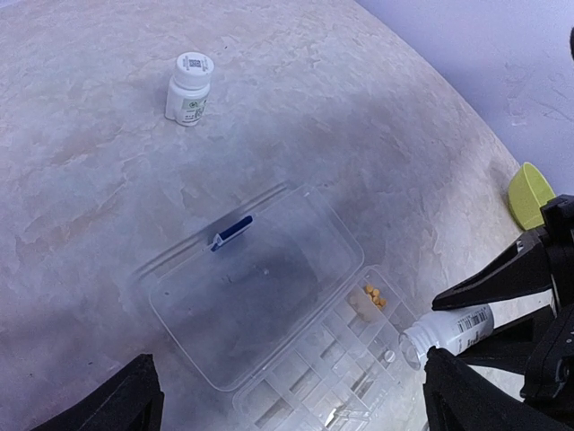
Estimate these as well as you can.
Increasing the gripper's distance from the white bottle at (448, 332) requires a lateral move to the left.
To line up with the small blue latch at (231, 232), the gripper should sidestep left.
Toward the white bottle at (448, 332), the small blue latch at (231, 232) must move in the image in this vertical direction: down.
